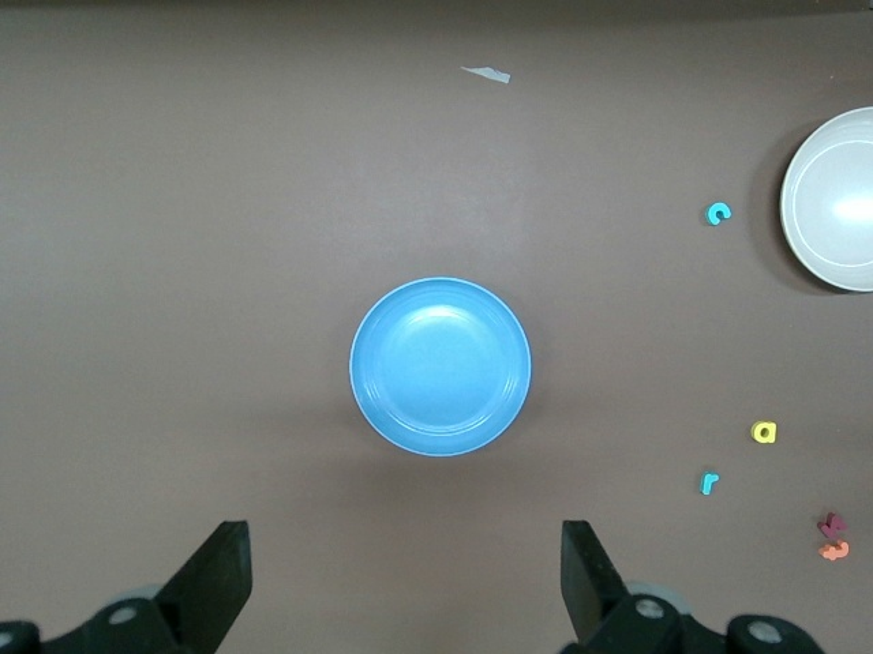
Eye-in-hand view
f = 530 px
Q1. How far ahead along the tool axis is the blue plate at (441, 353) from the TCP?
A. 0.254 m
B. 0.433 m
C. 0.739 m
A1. B

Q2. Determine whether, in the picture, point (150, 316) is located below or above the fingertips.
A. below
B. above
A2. B

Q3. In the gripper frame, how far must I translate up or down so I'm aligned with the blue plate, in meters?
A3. 0.001 m up

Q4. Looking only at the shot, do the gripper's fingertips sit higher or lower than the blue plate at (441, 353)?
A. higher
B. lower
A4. B

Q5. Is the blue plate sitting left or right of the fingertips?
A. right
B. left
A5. A

